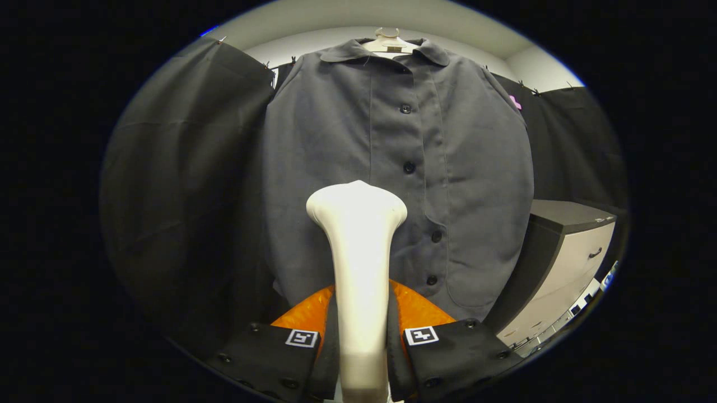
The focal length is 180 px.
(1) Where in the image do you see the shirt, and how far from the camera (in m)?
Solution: (391, 168), 0.23 meters
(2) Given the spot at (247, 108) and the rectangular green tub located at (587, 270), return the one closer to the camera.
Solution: The camera can't see the rectangular green tub from here.
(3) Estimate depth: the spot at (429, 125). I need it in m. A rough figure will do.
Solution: 0.22 meters.
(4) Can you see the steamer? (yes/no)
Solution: Yes.
